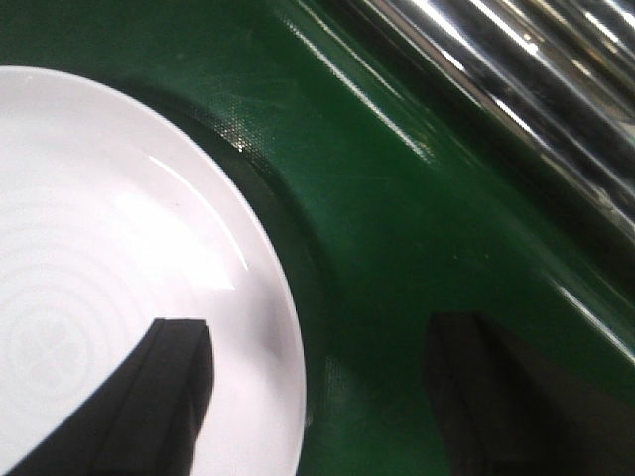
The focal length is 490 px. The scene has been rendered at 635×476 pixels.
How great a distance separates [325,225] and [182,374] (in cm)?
7.5

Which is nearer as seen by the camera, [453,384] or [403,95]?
[453,384]

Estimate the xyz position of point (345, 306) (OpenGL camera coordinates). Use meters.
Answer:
(0.010, -0.026, -0.155)

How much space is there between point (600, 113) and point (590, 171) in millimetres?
17

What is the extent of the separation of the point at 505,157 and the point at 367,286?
5.7 centimetres

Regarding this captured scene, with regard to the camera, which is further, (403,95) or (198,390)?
(403,95)

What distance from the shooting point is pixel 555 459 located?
6.7 centimetres

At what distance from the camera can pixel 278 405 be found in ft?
0.489

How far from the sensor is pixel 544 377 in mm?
83

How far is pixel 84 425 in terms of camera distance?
7.6 centimetres

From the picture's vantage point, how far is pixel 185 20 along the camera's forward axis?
0.506 ft

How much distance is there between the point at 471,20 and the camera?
14.4 centimetres

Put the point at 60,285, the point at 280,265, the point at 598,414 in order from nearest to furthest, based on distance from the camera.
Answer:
the point at 598,414
the point at 280,265
the point at 60,285

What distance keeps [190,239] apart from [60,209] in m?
0.046

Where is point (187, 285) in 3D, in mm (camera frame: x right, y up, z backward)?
(-41, -19, -157)

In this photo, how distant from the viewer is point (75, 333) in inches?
6.52

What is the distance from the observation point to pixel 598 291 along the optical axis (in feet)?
0.470

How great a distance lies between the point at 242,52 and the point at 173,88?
2.5 cm

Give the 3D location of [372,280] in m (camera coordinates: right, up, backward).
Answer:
(0.018, -0.017, -0.153)

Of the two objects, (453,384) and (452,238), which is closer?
(453,384)

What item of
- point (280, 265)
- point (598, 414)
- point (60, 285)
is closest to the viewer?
point (598, 414)

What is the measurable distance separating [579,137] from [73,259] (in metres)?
0.162

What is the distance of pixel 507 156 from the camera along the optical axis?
14.5 centimetres
